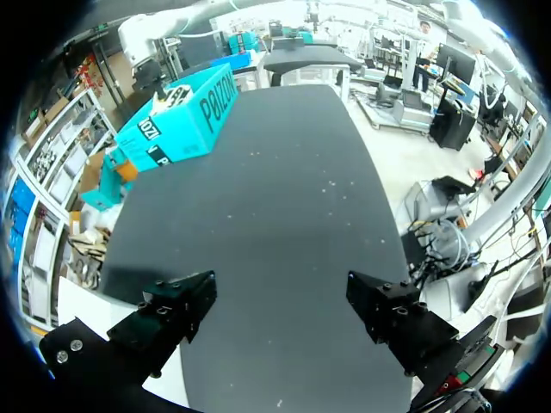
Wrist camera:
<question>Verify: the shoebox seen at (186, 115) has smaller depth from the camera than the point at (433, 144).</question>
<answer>yes</answer>
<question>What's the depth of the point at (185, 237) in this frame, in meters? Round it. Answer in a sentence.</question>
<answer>The point at (185, 237) appears at a camera distance of 0.31 meters.</answer>
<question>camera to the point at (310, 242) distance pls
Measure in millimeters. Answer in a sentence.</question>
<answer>The estimated depth of the point at (310, 242) from the camera is 277 millimeters.</answer>
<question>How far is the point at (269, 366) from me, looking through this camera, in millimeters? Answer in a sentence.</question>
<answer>Seen from the camera, the point at (269, 366) lies at a depth of 185 millimeters.</answer>
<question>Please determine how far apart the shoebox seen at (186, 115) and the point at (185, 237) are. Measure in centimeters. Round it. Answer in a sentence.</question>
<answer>Measured in 3D, the distance from the shoebox seen at (186, 115) to the point at (185, 237) is 26 centimeters.</answer>
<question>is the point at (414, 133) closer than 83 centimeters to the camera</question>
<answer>no</answer>
